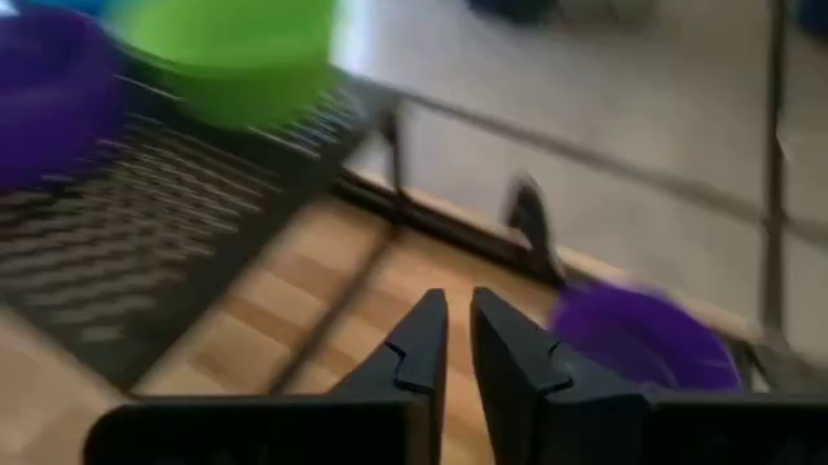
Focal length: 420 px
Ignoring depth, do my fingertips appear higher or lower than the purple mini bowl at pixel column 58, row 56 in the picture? Lower
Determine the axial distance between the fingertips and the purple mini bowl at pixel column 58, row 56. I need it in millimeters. 160 mm
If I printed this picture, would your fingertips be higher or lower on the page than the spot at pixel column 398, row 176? Lower
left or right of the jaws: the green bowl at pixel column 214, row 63 Left
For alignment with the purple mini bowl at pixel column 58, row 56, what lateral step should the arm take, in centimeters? Left 21.7 cm
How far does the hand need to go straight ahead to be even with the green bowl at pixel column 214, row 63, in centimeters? 12.7 cm
